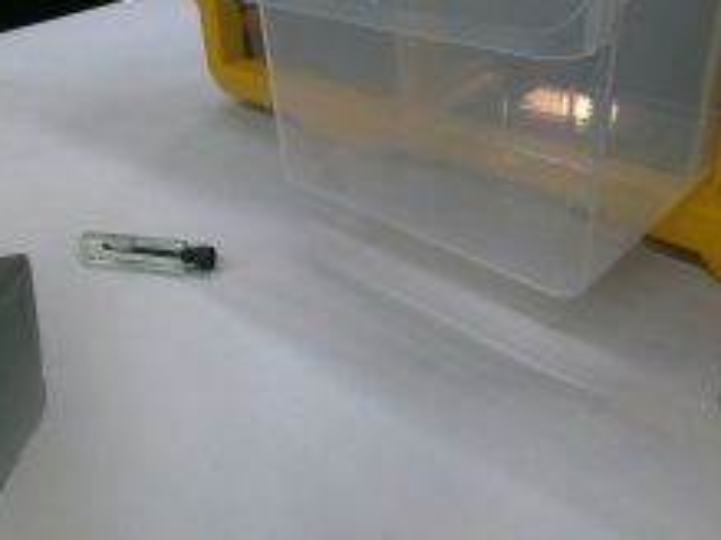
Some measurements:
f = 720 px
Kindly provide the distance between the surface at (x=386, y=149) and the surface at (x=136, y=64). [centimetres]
30.8 cm
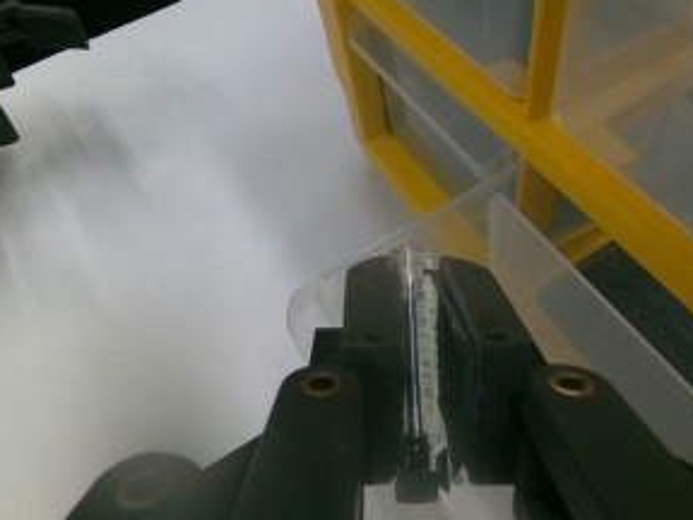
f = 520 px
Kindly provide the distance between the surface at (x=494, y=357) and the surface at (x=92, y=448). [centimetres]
24.7 cm
